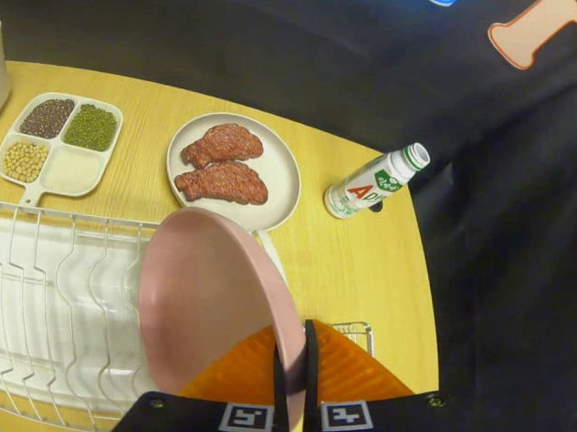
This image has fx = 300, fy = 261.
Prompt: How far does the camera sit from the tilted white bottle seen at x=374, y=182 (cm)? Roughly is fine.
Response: 41 cm

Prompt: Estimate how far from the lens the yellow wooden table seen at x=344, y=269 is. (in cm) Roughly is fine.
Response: 47 cm

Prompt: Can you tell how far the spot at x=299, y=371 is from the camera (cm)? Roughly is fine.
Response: 10 cm

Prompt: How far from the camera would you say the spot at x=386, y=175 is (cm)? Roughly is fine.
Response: 39 cm

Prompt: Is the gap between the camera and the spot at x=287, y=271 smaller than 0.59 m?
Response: yes

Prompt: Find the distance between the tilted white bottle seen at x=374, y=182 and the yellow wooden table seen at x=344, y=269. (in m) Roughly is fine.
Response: 0.17 m

